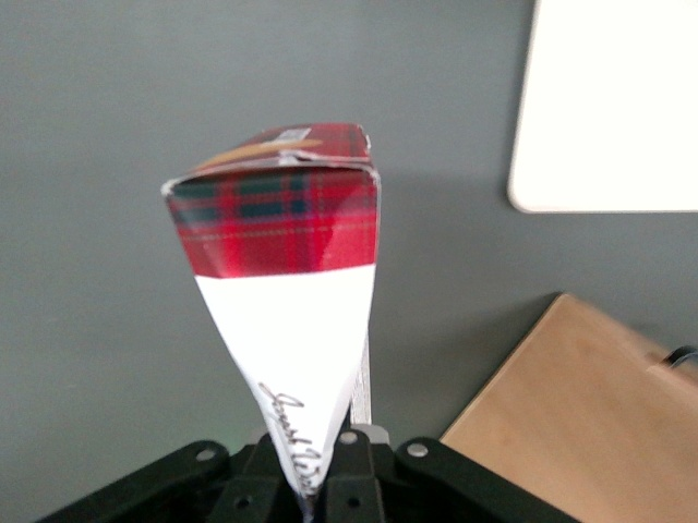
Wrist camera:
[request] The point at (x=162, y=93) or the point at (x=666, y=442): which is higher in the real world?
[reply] the point at (x=666, y=442)
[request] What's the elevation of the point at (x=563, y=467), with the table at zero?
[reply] approximately 18.5 centimeters
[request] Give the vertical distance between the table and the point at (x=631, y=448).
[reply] approximately 21.7 centimeters
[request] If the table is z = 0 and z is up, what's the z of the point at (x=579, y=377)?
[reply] approximately 11.9 centimeters
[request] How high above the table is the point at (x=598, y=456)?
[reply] approximately 20.2 centimeters
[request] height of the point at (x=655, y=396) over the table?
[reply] approximately 19.6 centimeters
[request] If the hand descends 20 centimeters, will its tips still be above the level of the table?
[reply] yes
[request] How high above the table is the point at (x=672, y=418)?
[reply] approximately 22.0 centimeters
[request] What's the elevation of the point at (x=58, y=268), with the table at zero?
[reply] approximately 0.0 centimeters
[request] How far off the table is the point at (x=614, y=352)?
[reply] approximately 12.9 centimeters
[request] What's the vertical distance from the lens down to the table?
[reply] approximately 50.6 centimeters
